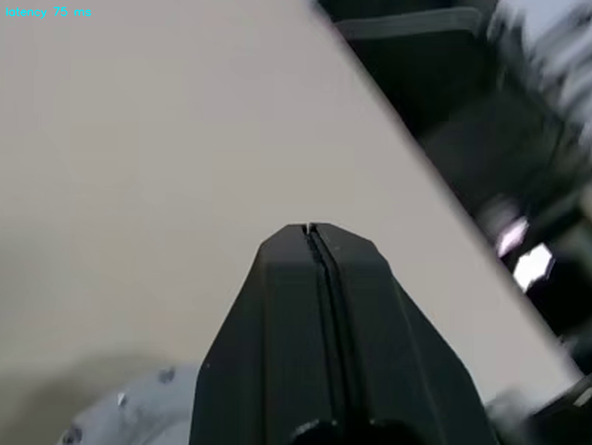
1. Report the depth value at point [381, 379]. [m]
0.063
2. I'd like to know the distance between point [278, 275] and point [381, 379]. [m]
0.019
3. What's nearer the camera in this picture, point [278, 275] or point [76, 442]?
point [278, 275]
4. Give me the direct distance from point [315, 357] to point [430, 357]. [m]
0.014
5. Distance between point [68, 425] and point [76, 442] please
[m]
0.009
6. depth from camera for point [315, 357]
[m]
0.064
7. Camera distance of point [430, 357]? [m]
0.067
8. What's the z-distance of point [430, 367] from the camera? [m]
0.066
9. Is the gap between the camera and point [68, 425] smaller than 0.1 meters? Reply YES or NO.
NO
